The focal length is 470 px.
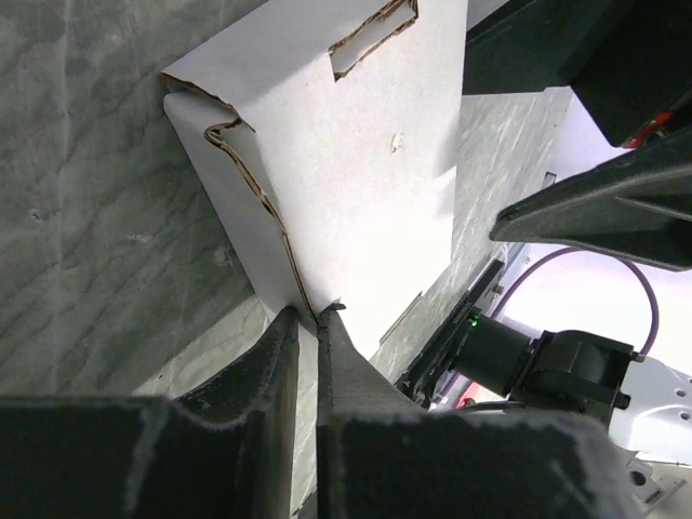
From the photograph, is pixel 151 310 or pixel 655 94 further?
pixel 655 94

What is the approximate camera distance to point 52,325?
0.097 m

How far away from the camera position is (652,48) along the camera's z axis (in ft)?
0.576

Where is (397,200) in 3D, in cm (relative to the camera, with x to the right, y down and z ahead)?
(1.5, -1.8, 14.2)

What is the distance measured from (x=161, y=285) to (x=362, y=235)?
57mm

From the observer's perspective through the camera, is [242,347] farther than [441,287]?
No

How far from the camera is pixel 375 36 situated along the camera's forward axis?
0.334 ft

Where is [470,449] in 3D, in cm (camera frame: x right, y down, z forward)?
(0.9, 1.3, 3.2)

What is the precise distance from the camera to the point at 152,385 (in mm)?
132

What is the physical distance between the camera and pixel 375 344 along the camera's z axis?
18.3 centimetres

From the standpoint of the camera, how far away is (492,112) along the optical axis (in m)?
0.291

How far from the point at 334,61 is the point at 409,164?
4.9 cm

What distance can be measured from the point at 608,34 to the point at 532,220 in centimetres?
10.1

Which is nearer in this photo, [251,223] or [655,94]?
[251,223]

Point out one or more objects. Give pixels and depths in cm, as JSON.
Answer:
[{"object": "box", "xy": [359, 162], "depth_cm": 11.8}]

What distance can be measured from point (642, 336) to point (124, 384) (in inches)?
28.48

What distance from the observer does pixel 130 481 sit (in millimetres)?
30

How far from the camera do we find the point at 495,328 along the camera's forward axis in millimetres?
446
